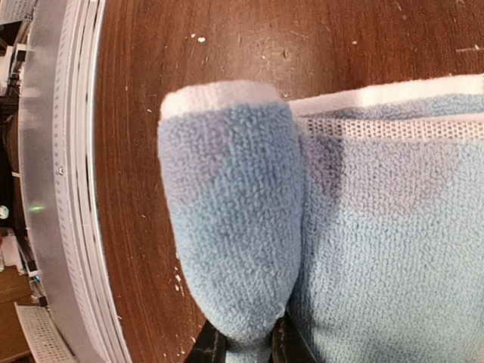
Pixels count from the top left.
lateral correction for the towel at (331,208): Right 1.0 in.
